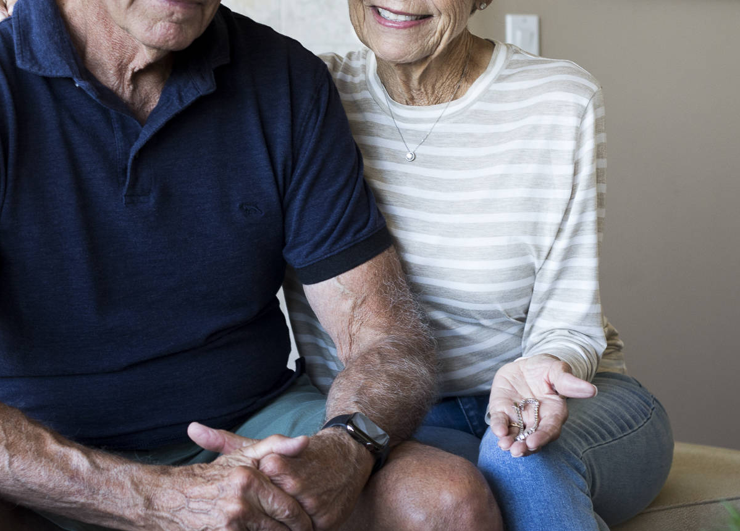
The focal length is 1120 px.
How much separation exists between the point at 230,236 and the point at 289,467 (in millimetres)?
350

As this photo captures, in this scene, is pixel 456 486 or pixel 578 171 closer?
pixel 456 486

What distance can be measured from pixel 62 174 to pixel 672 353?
1.93m

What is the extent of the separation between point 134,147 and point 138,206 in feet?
0.23

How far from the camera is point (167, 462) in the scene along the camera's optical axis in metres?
1.34

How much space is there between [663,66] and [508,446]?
5.68 feet

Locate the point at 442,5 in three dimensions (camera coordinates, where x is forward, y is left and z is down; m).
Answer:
(1.45, -0.09, -0.34)

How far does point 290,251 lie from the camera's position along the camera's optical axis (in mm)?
1396

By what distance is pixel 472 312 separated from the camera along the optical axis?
148 centimetres

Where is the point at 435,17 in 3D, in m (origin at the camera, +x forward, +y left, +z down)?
(1.46, -0.09, -0.32)

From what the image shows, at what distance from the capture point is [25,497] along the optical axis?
1.12 metres

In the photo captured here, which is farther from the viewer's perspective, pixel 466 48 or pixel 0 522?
pixel 466 48

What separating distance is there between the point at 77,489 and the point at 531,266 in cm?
66

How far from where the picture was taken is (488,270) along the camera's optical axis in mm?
1456

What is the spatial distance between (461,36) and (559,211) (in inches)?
11.5

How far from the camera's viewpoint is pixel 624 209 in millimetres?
2726

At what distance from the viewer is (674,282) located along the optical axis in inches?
110

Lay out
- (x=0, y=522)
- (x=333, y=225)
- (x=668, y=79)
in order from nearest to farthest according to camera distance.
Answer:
(x=0, y=522), (x=333, y=225), (x=668, y=79)

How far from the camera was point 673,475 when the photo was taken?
1.67 meters

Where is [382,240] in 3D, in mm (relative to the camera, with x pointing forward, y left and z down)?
(1409, -15, -31)

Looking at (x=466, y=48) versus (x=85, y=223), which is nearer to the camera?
(x=85, y=223)

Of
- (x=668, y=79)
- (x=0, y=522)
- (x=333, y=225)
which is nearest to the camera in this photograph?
(x=0, y=522)

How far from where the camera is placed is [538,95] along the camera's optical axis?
4.82ft
